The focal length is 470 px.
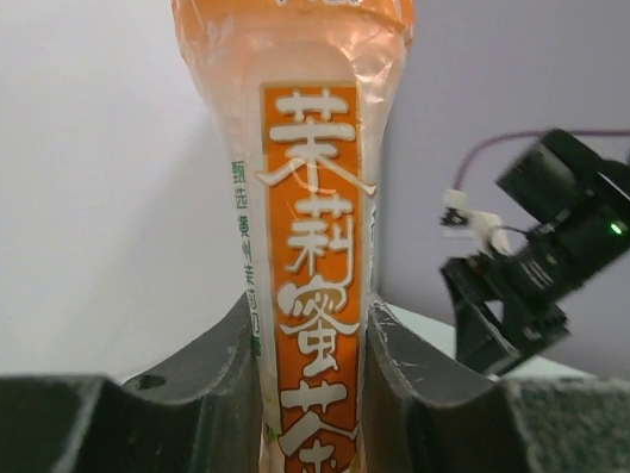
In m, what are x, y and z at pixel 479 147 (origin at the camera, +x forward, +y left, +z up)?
(0.883, -0.314, 0.171)

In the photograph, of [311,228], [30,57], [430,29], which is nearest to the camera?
[311,228]

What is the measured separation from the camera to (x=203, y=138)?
75.3 cm

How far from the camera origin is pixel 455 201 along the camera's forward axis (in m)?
0.479

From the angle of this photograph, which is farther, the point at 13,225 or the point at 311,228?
the point at 13,225

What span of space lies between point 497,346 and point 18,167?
0.593 metres

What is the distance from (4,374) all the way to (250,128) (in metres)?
0.687

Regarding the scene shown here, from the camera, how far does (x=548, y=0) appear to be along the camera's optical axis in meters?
0.729

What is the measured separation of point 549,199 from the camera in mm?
377

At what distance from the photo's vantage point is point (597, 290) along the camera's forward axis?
77.1 cm

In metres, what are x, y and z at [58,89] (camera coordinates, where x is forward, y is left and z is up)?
(0.601, 0.330, 0.189)

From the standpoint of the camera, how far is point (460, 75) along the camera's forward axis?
2.893ft

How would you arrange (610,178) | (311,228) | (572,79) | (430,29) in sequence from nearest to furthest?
(311,228), (610,178), (572,79), (430,29)

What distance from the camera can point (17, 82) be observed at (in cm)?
56.9

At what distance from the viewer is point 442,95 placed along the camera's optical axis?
0.922 m

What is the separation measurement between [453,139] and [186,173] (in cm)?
51.9

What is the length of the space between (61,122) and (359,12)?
24.62 inches

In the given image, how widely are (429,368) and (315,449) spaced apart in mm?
35

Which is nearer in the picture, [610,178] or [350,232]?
[350,232]

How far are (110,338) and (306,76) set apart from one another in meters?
0.718

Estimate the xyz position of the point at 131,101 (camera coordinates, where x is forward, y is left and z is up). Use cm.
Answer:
(66.6, 26.1, 19.2)

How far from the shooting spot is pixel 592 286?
2.543 ft

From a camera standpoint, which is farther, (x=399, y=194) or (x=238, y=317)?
(x=399, y=194)
